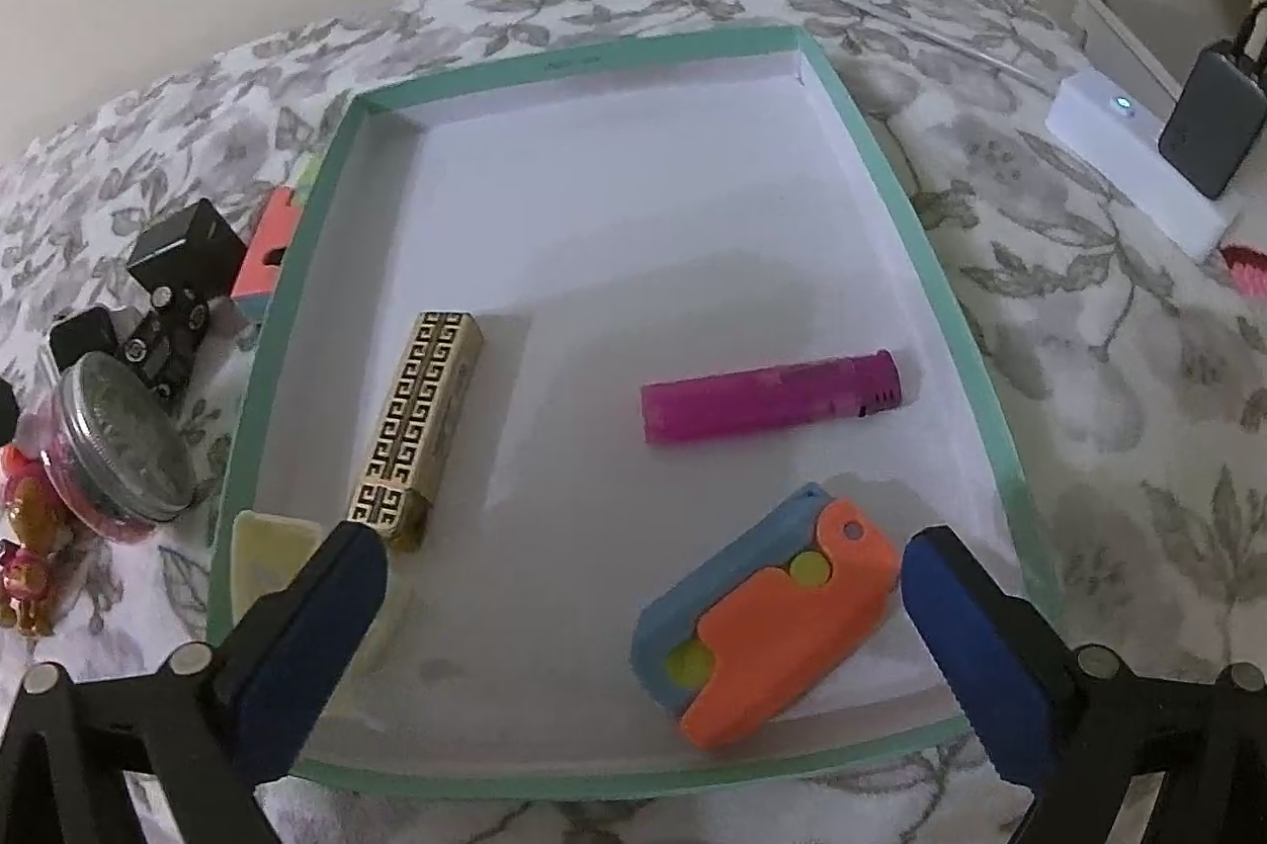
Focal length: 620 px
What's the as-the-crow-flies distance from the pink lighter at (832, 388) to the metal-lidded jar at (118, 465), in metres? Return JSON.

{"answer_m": 0.237}

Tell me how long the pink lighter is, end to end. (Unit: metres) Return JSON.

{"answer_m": 0.081}

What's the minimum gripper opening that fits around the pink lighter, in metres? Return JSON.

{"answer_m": 0.019}

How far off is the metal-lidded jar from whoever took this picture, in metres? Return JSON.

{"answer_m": 0.152}

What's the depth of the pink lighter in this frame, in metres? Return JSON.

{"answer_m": 0.183}

